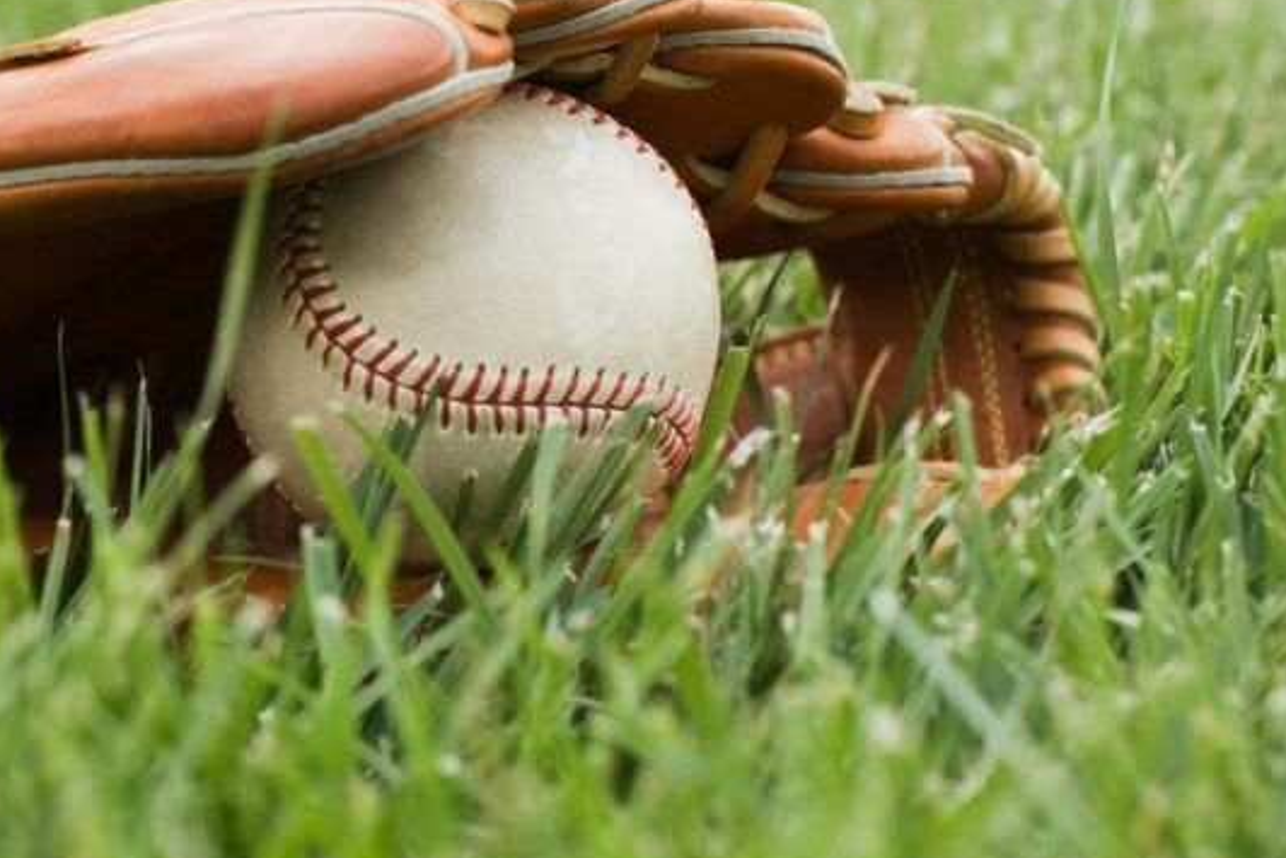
The breadth of the white baseball at pixel (484,298) is about 7 centimeters.
